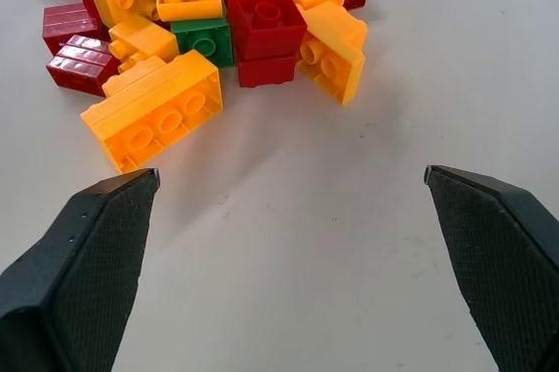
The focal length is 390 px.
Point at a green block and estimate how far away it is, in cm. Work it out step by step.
Pixel: (206, 40)
Edge pixels: (180, 52), (230, 35)
Size in the image = √((230 − 180)² + (52 − 35)²) = 53 px
Physical size ≈ 2.7 cm
Distance from the camera = focal length × physical size ÷ size in the image = 390 × 2.7 ÷ 53 = 19.9 cm
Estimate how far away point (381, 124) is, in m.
0.20
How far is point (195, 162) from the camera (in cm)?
18.8
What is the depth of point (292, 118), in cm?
20.4
